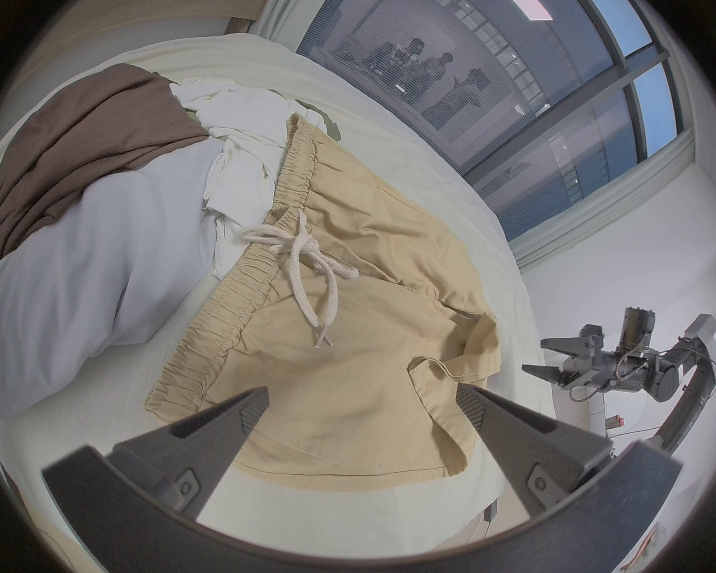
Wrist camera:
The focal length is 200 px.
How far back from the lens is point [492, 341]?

0.233 metres.

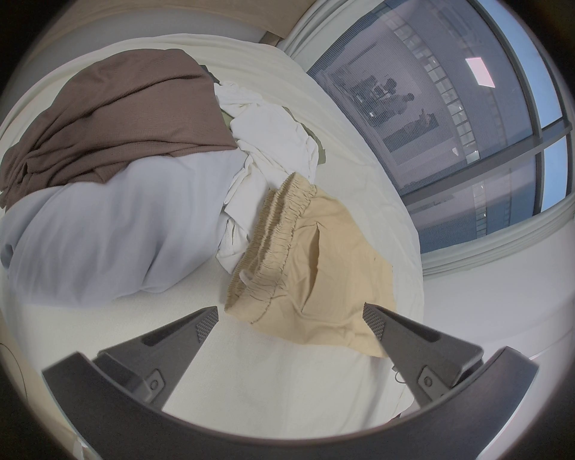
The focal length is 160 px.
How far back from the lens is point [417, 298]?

0.618 metres.

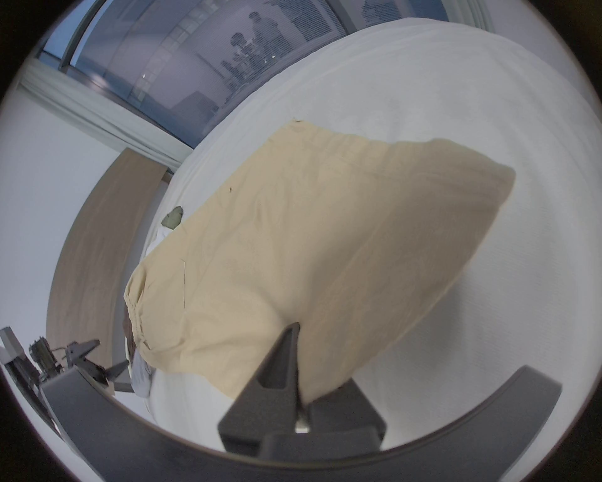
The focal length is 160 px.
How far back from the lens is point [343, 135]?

0.135 metres.

